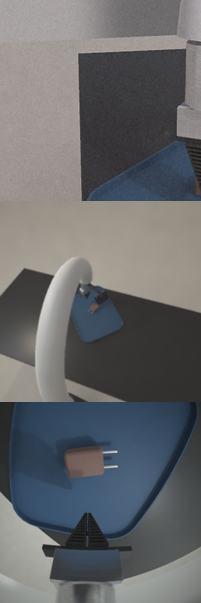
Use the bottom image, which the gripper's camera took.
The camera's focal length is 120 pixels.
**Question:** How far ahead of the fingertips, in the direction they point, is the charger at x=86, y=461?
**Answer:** 1.3 centimeters

